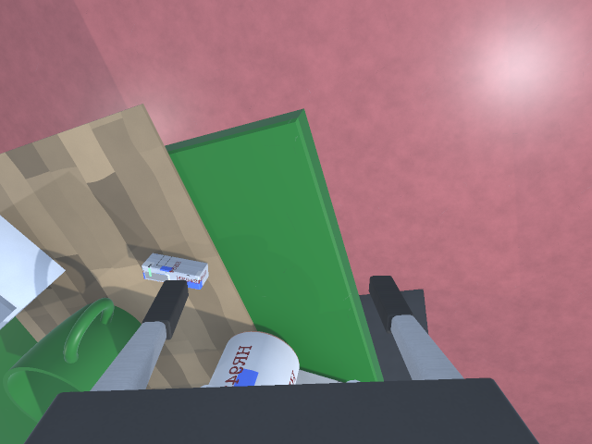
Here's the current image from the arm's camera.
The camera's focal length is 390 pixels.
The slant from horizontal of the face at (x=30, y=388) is 89 deg.
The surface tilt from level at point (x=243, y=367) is 90 deg.
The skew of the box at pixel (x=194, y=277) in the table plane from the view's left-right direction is 4 deg.
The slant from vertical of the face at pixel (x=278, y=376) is 0 deg.
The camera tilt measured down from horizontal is 57 deg.
